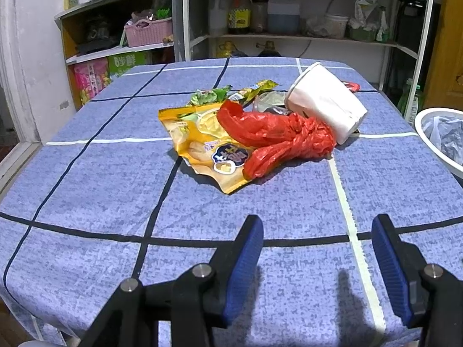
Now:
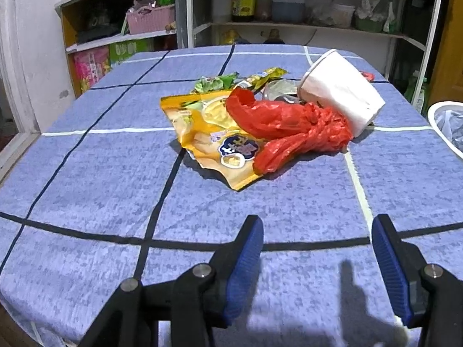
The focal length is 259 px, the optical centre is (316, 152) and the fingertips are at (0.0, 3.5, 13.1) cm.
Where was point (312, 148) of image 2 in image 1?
[297, 155]
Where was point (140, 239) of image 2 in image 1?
[140, 237]
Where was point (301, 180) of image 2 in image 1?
[287, 185]
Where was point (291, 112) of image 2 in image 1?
[277, 122]
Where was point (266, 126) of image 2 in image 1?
[254, 135]
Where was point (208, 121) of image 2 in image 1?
[202, 131]
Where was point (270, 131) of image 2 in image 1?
[257, 140]
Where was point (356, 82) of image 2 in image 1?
[339, 92]
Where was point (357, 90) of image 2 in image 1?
[340, 100]
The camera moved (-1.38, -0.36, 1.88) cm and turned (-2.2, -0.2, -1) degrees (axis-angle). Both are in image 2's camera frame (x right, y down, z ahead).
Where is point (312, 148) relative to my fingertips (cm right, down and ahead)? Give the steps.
Match in image 1: (297, 155)
Lens distortion: small
Corrected for the turn = (297, 155) rotated by (2.2, 0.2, 1) degrees = (298, 145)
Shift in x = 298 − 312 = -14 px
Pixels from centre = 298 − 316 = -18 px
Depth = (focal length × move right − pixels from centre × move ahead) ÷ shift = (259 × (-1.38) − (-18) × 1.88) ÷ (-14) = (-357.42 − (-33.84)) ÷ (-14) = -323.58 ÷ (-14) = 23.1 cm
Right of the camera = (x − centre x) × depth ÷ focal length = (312 − 316) × 23.1 ÷ 259 = -0.4 cm
Down from the camera = (y − centre y) × depth ÷ focal length = (148 − 152) × 23.1 ÷ 259 = -0.4 cm
Offset = (right, down, depth) − fingertips = (-0.4, -0.4, 23.1) − (0.0, 3.5, 13.1) = (-0.4, -3.9, 10.0) cm
Is that point where the fingertips would close? no
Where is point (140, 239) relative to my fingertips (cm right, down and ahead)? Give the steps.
Match in image 1: (140, 237)
Lens distortion: significant, but it mostly cancels in the depth
Corrected for the turn = (140, 237) rotated by (2.2, 0.2, 1) degrees = (142, 223)
Shift in y = 223 − 239 = -16 px
Pixels from centre = 223 − 152 = 71 px
Depth = (focal length × move down − pixels from centre × move ahead) ÷ shift = (259 × (-0.36) − 71 × 1.88) ÷ (-16) = (-93.24 − 133.48) ÷ (-16) = -226.72 ÷ (-16) = 14.2 cm
Right of the camera ≈ -12.3 cm
Down from the camera ≈ 6.0 cm
Offset = (right, down, depth) − fingertips = (-12.3, 6.0, 14.2) − (0.0, 3.5, 13.1) = (-12.3, 2.5, 1.1) cm
Is that point where the fingertips would close? no
